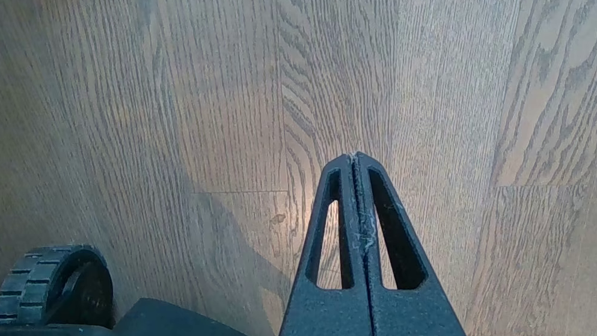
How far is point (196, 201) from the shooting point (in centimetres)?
50.1

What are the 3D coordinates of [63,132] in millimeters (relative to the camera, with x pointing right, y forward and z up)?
(-279, 477, 42)

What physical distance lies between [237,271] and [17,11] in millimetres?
388

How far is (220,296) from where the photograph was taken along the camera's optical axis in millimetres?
555

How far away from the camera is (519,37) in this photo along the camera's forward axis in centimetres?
40.0

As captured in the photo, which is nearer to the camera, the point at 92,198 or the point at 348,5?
the point at 348,5

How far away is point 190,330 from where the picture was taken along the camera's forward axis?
1.584 feet

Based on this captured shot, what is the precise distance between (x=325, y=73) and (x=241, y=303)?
34.5 cm

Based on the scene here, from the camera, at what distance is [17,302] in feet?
1.390

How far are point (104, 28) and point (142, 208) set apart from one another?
217 mm

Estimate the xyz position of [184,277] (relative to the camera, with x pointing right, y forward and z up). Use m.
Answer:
(-0.160, 0.547, -0.154)

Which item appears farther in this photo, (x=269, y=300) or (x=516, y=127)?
(x=269, y=300)

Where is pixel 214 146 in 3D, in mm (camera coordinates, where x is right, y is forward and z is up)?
(-100, 471, 25)

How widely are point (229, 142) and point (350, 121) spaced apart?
0.476 feet

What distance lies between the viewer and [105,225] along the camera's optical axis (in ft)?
1.717

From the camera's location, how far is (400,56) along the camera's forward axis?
415mm

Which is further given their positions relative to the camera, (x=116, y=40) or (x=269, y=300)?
(x=269, y=300)

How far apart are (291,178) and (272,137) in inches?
2.22

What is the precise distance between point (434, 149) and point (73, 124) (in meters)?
0.427

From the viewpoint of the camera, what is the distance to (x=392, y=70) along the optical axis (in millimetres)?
421

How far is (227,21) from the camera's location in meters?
0.417
